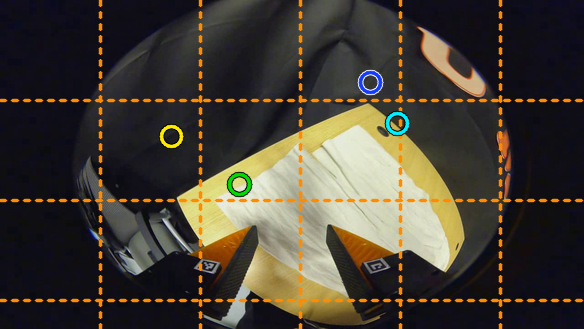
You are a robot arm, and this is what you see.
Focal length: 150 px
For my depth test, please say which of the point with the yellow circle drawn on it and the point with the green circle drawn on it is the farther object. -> point with the yellow circle drawn on it
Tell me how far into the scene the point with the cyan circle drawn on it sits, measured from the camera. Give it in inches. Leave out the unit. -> 19.9
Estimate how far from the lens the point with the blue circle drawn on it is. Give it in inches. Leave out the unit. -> 17.5
